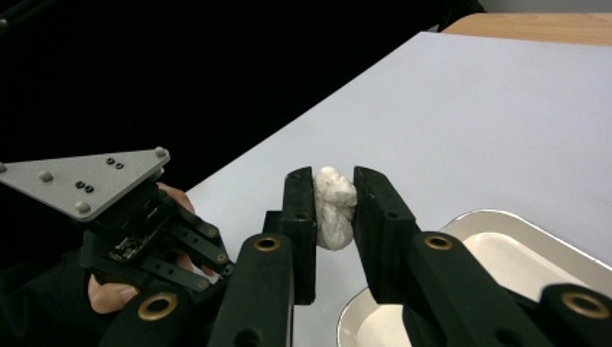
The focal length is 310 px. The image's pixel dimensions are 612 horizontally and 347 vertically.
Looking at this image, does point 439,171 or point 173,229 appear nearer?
point 173,229

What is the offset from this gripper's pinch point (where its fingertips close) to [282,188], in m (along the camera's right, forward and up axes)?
(-0.038, 0.279, -0.013)

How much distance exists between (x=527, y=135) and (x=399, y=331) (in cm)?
20.6

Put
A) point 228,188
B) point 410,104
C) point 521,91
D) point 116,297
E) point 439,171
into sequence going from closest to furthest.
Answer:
1. point 116,297
2. point 439,171
3. point 521,91
4. point 410,104
5. point 228,188

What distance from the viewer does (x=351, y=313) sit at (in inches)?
8.60

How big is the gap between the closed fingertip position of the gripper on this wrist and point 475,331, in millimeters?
70

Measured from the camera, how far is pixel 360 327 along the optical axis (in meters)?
0.220

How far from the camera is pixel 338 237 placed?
91 mm

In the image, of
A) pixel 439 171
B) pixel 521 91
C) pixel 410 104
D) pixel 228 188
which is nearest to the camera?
pixel 439 171

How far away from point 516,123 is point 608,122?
62 mm

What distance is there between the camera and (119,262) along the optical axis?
203 millimetres

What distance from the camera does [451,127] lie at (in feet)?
1.080

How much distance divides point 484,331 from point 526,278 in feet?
0.628

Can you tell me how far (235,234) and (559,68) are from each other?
1.265 feet

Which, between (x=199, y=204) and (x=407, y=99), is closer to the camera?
(x=407, y=99)

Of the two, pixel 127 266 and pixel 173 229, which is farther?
pixel 173 229

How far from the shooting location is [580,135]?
0.252 metres

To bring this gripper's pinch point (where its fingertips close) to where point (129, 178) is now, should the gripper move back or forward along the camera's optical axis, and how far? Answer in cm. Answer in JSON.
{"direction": "forward", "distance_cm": 6.8}

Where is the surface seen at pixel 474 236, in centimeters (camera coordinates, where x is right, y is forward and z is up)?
(12.4, 23.0, -4.6)

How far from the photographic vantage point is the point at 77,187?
6.80 inches

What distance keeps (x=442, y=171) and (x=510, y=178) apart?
0.055m

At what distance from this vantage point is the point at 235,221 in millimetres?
382

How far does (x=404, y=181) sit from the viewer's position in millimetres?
305

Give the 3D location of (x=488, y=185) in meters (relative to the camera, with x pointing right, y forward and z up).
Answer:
(0.152, 0.258, -0.010)

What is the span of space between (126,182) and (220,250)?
0.076m

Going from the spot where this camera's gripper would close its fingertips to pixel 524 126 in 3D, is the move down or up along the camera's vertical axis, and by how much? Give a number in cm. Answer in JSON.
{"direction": "up", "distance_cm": 4.9}

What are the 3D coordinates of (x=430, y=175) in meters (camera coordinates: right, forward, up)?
(0.118, 0.295, -0.002)
